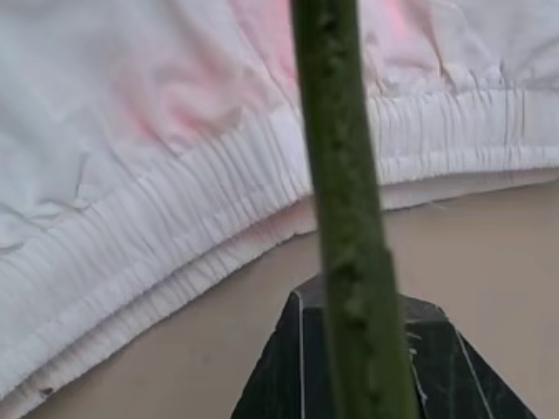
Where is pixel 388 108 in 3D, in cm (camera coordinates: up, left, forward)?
(2.8, -3.1, 18.6)

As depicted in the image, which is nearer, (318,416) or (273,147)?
(318,416)

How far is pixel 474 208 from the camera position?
0.21 m

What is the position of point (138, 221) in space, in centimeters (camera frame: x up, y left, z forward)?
(-0.3, 3.5, 16.7)

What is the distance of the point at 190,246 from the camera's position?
17.2cm

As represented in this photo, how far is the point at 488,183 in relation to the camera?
0.708 feet

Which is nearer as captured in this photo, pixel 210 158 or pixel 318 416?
pixel 318 416

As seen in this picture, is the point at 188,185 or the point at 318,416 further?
the point at 188,185

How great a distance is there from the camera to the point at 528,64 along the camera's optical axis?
198 mm

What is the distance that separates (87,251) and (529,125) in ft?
0.44

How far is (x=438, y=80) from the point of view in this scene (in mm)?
193

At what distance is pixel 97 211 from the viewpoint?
0.17 metres

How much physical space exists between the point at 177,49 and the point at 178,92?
11mm

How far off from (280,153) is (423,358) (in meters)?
0.11

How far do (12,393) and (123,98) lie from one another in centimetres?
7.8

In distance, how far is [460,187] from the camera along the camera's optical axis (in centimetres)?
21.1

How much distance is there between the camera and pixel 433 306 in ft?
0.26

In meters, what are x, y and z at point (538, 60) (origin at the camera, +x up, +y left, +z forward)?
(0.045, -0.078, 0.199)

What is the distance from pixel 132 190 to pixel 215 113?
0.097ft

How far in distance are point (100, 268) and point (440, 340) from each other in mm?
110

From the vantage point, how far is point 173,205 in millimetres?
171
